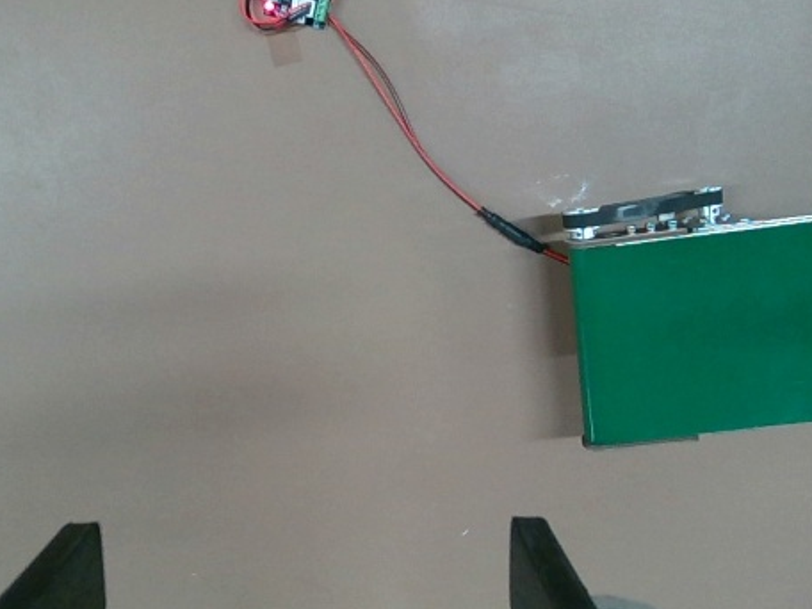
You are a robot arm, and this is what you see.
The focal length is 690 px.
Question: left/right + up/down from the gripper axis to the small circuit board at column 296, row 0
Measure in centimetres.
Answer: Go 3 cm to the left and 24 cm up.

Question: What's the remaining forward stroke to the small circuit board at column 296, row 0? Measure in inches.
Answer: Something like 15 in.

